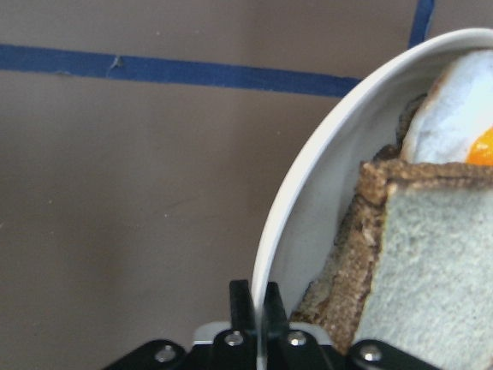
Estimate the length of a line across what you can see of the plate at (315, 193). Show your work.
Physical size ~ 12.6 cm
Opposite edges: (251, 289), (446, 33)
Size in the image = sqrt((446 - 251)**2 + (289 - 33)**2) = 322 px
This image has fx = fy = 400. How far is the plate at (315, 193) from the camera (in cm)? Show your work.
Depth = focal length * physical size / size in the image = 400 * 12.6 / 322 = 15.7 cm
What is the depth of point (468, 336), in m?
0.19
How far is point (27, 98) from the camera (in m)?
0.17
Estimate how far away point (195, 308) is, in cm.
21.4
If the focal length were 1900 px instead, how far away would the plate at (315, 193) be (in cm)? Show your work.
Depth = focal length * physical size / size in the image = 1900 * 12.6 / 322 = 74.3 cm
